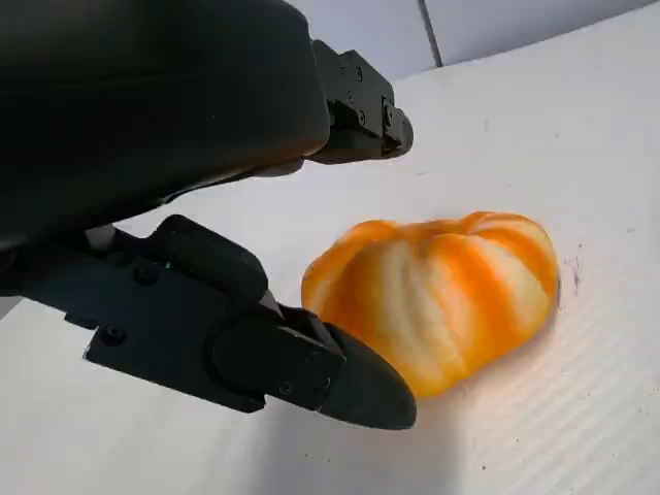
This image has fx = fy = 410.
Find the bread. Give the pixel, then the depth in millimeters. x=438, y=294, 141 mm
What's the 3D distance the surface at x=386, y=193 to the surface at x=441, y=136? Roughly 73 mm
